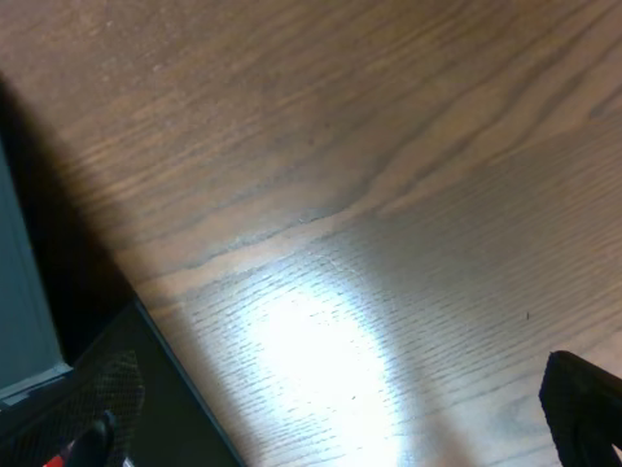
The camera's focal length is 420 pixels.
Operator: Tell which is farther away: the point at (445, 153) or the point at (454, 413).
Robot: point at (454, 413)
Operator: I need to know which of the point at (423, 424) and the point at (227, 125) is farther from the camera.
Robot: point at (423, 424)
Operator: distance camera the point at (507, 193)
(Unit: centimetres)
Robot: 26.2
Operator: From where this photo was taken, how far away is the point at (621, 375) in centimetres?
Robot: 30.4
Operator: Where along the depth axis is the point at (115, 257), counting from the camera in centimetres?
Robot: 27.7
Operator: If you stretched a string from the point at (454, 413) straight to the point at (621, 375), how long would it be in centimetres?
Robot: 13.1
